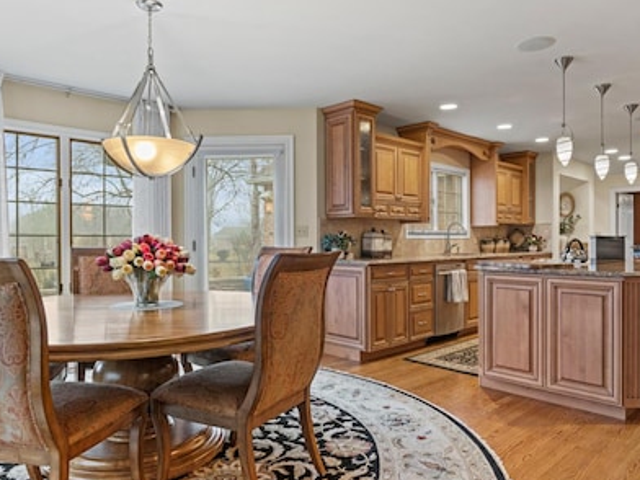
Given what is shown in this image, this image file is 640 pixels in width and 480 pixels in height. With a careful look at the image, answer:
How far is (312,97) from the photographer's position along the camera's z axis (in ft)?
15.3

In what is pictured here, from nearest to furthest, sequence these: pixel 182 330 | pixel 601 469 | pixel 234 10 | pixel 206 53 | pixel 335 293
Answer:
pixel 182 330 → pixel 601 469 → pixel 234 10 → pixel 206 53 → pixel 335 293

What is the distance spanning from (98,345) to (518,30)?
296 centimetres

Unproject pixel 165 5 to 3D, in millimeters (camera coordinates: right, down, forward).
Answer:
(-858, -1299, 2856)

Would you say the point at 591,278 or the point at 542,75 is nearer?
the point at 591,278

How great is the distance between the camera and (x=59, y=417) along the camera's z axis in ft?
5.59

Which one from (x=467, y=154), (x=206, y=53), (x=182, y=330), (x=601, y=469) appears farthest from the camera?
(x=467, y=154)

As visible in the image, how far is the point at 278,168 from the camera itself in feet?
16.5

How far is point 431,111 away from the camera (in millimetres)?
5244

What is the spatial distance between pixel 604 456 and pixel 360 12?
2682 mm

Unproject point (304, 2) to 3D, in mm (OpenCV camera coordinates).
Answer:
(-86, -1300, 2829)

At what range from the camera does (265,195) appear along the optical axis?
5.06 metres

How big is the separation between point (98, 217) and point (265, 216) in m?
1.53

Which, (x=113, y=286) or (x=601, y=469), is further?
(x=113, y=286)

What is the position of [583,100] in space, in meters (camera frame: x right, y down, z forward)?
(2.44, -1.29, 4.78)

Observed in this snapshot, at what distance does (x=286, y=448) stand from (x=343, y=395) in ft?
3.11

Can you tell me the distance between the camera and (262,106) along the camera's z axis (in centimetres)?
496

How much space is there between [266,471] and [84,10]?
2656 mm

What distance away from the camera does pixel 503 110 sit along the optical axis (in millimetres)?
5143

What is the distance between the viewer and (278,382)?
6.64 ft

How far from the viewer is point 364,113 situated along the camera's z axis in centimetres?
496

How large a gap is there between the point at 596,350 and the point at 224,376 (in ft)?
7.41

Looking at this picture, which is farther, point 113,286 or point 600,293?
point 113,286
